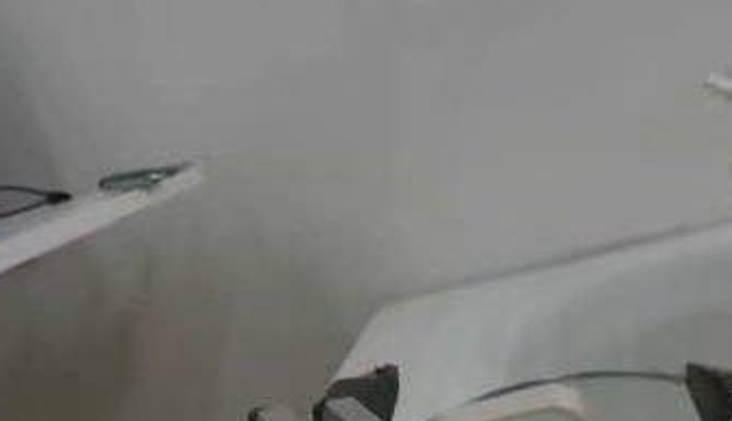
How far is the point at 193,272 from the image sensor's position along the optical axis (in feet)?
2.905

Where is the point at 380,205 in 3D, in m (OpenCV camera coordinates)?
(0.019, -0.006, 0.804)

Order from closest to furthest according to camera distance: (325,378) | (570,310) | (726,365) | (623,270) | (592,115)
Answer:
(726,365)
(570,310)
(623,270)
(592,115)
(325,378)

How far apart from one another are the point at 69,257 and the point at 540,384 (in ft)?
2.050

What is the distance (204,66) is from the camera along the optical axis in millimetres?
821

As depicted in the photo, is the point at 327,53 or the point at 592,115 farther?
the point at 327,53

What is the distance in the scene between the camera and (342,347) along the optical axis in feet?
2.815

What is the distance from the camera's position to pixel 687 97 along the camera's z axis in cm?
68.6

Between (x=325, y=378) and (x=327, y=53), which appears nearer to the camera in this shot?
(x=327, y=53)

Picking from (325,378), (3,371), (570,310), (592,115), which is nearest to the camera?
(570,310)

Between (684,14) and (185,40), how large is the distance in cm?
52.4

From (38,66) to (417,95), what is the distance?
0.427 meters

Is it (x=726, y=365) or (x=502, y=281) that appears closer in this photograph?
(x=726, y=365)

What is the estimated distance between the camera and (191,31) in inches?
32.10

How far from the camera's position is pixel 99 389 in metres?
0.957

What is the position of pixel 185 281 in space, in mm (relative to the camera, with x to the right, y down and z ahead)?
(-204, 83, 891)

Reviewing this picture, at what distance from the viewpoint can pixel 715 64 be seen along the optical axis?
0.671 m

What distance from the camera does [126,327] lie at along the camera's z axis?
926 mm

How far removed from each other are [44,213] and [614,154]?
528mm

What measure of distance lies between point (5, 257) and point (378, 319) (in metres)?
0.376

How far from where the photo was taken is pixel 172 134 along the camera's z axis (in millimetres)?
851

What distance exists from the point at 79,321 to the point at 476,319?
0.512 meters

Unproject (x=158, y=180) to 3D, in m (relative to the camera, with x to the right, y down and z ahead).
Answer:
(-0.170, -0.025, 0.650)
